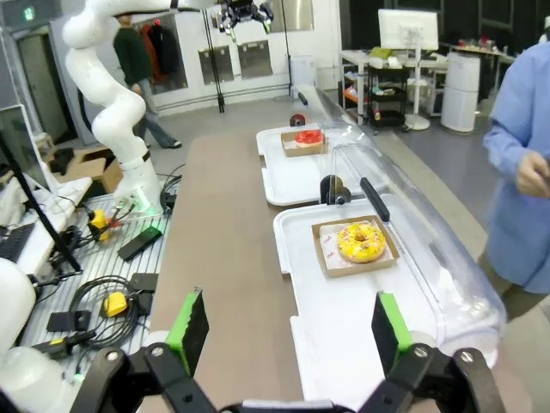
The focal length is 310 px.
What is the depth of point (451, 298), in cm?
29.7
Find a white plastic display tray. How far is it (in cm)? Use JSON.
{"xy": [290, 178], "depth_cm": 84.0}
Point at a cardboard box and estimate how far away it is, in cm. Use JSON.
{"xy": [376, 264], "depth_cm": 54.8}
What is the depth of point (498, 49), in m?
3.67
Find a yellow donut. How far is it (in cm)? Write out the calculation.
Position in the image: (362, 243)
Edge pixels: (338, 243), (384, 243)
Span in the image = 384 - 338 = 46 px
Real span ~ 9.0 cm
Depth = focal length * real span / span in the image = 310 * 9.0 / 46 = 60.7 cm
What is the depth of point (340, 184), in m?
0.67
